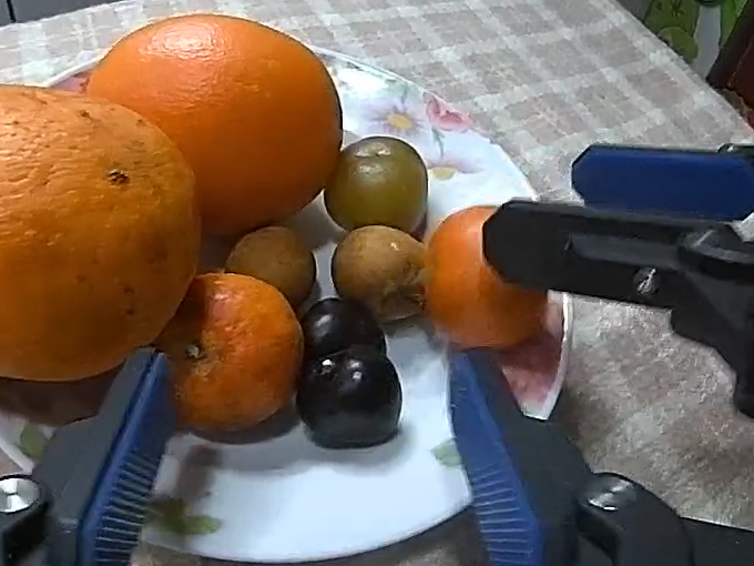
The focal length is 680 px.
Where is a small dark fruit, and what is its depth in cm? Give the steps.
Location: (346, 400)
Edges: (297, 397), (400, 397)
Apparent span = 400 - 297 = 103 px
Actual span ≈ 2.5 cm
Depth = focal length * actual span / apparent span = 680 * 2.5 / 103 = 16.5 cm
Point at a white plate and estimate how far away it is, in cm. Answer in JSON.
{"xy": [278, 495], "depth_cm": 14.2}
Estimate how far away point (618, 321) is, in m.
0.216
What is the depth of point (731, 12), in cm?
65.9
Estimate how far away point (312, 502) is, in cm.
14.0
